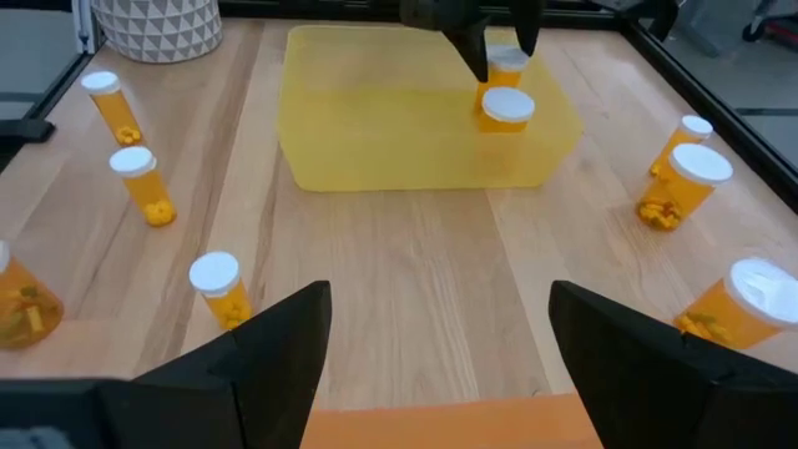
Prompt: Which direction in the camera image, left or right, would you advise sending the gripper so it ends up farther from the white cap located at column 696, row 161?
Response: left

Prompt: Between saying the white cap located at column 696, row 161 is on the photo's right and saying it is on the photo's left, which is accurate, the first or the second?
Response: the first

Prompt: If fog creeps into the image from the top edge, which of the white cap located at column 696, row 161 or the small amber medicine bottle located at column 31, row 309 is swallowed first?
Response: the white cap

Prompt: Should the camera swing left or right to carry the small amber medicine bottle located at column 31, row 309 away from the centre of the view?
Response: right

